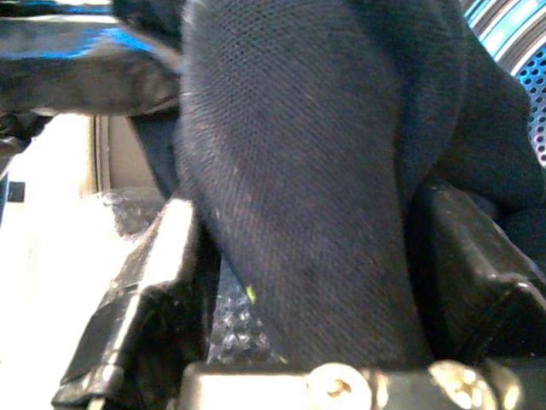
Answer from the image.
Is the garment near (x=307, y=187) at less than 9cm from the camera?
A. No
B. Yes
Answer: B
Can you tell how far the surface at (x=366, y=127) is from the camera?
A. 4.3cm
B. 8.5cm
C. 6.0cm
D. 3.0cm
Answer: C
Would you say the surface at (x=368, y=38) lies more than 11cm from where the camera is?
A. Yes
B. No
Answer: B
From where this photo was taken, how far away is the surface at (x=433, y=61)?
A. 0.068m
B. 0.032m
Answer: A
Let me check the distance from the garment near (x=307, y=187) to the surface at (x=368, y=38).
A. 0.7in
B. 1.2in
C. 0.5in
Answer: B
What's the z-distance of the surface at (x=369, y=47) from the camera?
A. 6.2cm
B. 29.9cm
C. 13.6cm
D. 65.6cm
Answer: A
